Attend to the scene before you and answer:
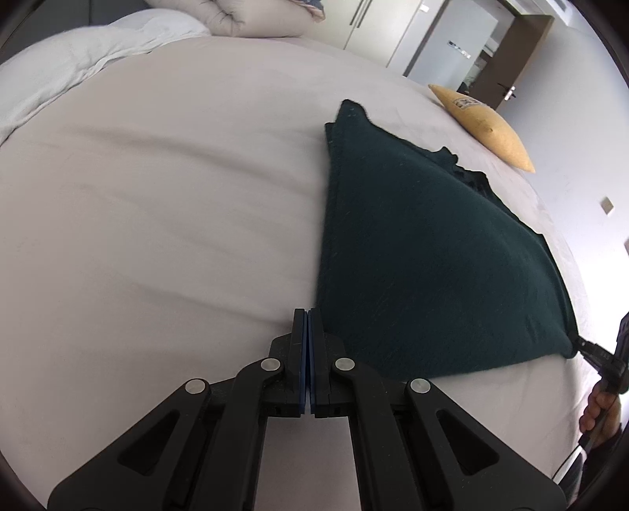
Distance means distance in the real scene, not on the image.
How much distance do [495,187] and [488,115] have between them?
0.420 meters

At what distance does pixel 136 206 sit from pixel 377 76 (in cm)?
80.4

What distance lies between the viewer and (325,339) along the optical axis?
0.095 metres

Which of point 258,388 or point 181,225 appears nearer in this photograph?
point 258,388

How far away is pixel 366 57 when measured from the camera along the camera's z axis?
1.641 m

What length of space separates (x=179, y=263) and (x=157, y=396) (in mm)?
72

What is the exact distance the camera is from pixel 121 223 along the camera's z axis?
0.118m

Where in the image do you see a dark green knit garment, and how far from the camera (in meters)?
(425,251), 0.155 meters

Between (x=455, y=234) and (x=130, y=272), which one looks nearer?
(x=130, y=272)

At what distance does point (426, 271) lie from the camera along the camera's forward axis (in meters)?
0.149

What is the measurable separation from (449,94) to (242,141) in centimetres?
89.3

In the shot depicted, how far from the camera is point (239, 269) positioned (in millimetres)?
133

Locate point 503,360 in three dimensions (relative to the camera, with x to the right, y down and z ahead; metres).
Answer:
(0.168, 0.089, 0.149)

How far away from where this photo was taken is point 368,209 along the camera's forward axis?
16.3 cm

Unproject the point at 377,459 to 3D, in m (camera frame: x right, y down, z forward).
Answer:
(0.016, 0.046, 0.041)

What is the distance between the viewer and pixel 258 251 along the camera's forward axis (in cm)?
14.3

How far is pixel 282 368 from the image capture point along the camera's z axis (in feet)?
0.247
